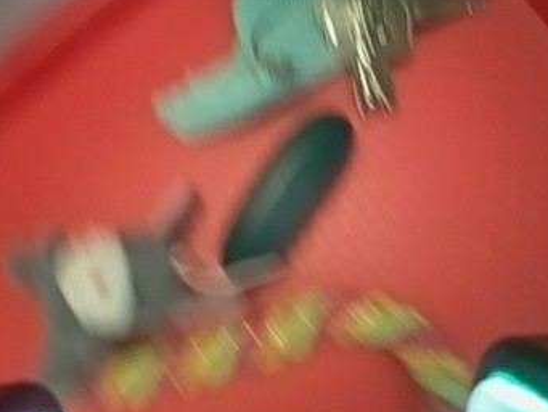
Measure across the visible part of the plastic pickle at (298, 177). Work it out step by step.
Actual size ~ 7.0 cm
Endpoints: (241, 263), (340, 115)
Size in pixels = sqrt((340 - 241)**2 + (263 - 115)**2) = 178 px
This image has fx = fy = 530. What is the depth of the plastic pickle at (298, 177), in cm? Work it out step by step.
Distance = focal length * actual size / size in pixels = 530 * 7.0 / 178 = 20.8 cm
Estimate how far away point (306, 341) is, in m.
0.213
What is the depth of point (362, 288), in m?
0.211
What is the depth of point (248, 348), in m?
0.214
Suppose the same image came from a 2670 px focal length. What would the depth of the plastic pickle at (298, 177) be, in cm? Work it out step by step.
Distance = focal length * actual size / size in pixels = 2670 * 7.0 / 178 = 105.0 cm
